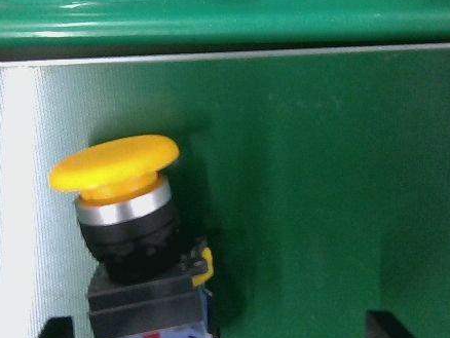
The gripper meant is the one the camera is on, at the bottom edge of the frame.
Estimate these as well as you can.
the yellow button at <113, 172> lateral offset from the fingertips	30 mm to the left
